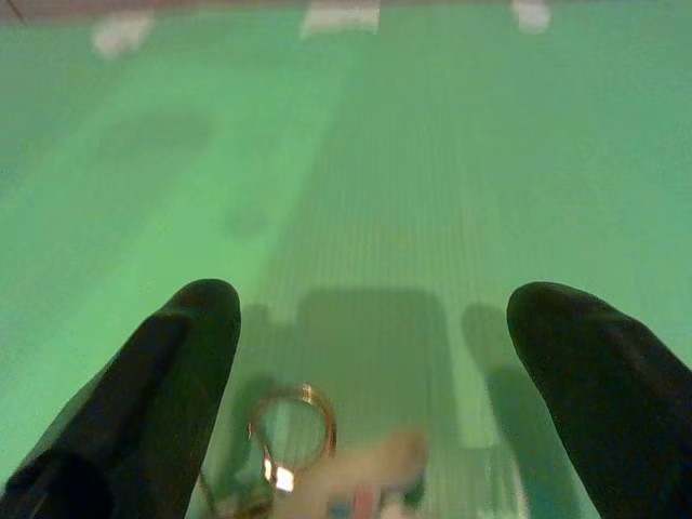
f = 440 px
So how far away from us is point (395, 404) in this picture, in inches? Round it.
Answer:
About 5 in.
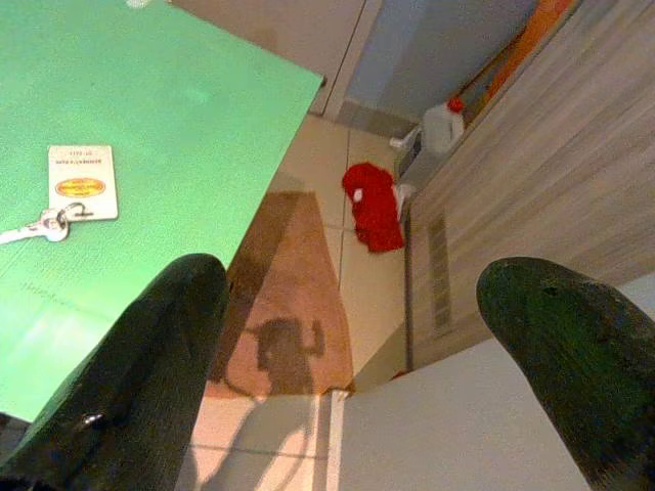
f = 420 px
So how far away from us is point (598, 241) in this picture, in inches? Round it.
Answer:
About 19 in.
